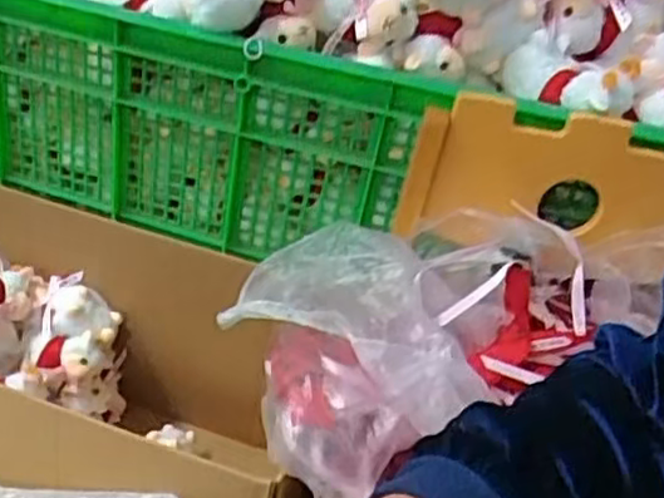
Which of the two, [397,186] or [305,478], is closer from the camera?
[305,478]

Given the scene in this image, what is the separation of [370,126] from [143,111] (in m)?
0.240

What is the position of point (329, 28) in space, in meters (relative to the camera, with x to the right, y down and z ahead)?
(-0.006, -0.206, 0.787)

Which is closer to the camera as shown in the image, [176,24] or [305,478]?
[305,478]

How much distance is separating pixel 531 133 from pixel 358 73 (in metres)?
0.167

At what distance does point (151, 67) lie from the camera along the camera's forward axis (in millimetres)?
809

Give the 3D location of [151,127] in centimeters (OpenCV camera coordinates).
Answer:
(-19.4, -13.0, 85.3)

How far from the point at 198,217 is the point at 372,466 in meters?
0.392

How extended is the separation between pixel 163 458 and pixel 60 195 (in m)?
0.395

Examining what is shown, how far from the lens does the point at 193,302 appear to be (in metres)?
0.934

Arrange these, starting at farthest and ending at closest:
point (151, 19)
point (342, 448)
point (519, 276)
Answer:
1. point (151, 19)
2. point (519, 276)
3. point (342, 448)

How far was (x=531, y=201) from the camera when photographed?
2.465 feet

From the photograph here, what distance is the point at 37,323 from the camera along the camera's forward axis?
0.941 m

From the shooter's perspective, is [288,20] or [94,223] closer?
[288,20]

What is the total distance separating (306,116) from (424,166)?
0.137 meters

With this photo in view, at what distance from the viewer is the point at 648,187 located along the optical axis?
0.719 meters

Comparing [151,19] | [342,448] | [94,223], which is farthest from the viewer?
[94,223]

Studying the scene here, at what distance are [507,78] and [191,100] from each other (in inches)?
12.21

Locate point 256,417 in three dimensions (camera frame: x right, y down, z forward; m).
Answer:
(-0.096, 0.214, 1.009)

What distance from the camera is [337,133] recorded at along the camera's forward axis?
2.651 feet

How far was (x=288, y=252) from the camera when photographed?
0.693m

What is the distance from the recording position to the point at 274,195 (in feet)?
2.850

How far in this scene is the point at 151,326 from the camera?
96.7 centimetres
